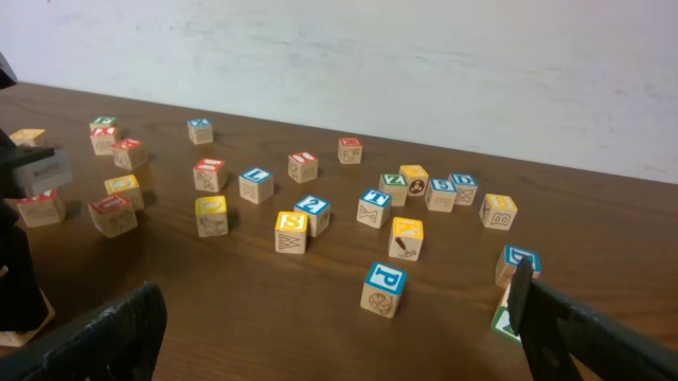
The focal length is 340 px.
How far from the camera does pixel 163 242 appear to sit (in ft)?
1.140

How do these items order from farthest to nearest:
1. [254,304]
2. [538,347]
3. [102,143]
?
[102,143]
[254,304]
[538,347]

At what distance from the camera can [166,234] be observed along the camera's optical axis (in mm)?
357

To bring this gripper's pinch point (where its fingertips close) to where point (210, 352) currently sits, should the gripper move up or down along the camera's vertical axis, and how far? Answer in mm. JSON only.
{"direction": "down", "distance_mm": 87}

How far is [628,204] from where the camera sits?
1.617 ft

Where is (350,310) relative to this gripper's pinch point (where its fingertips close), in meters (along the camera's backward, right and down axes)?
(-0.203, 0.013, 0.071)

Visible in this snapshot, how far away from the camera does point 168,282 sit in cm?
30.5

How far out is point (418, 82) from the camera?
1.829 ft

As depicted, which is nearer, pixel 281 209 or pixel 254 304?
pixel 254 304

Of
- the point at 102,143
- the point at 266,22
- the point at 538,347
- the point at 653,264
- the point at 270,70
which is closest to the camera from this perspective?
the point at 538,347

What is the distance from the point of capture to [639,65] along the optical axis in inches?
19.15

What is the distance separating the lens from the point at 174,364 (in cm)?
24.4

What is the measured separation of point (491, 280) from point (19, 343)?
394 mm

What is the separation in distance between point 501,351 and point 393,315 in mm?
90

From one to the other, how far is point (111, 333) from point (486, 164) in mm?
577

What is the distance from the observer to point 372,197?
393mm

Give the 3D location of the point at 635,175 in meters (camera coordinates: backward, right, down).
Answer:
(-0.563, 0.495, -0.023)

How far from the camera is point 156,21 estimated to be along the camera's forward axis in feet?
1.960

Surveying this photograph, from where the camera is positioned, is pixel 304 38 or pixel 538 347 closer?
pixel 538 347

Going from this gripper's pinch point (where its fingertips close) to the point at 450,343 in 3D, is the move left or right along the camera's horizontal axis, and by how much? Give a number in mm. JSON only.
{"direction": "right", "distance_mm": 94}

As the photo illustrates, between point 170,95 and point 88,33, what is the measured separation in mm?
180

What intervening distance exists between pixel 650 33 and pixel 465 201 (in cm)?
34.8

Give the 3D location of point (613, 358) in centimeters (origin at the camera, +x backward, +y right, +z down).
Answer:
(-6.3, 5.2, 3.1)

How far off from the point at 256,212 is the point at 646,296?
1.370 ft

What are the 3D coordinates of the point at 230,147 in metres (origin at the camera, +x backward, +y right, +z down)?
(-0.535, -0.164, -0.065)

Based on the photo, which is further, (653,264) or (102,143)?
(102,143)

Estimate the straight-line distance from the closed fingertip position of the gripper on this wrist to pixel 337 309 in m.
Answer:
0.214
